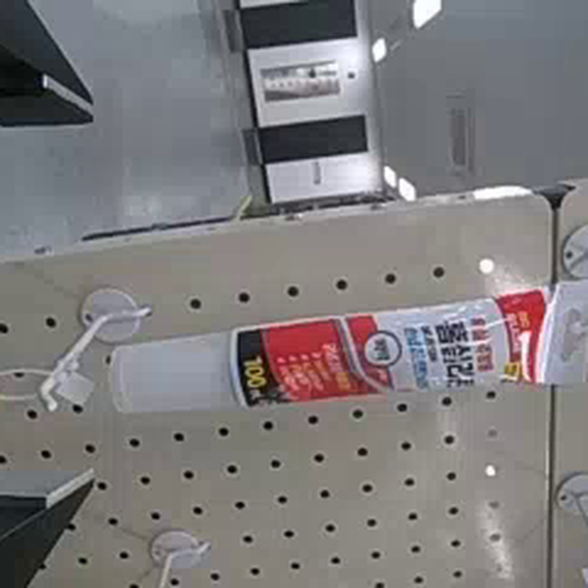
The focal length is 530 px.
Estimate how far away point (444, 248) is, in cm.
31.1
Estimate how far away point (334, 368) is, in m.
0.219
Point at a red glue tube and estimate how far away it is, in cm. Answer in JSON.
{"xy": [491, 341], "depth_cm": 21.9}
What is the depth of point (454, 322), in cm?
21.7
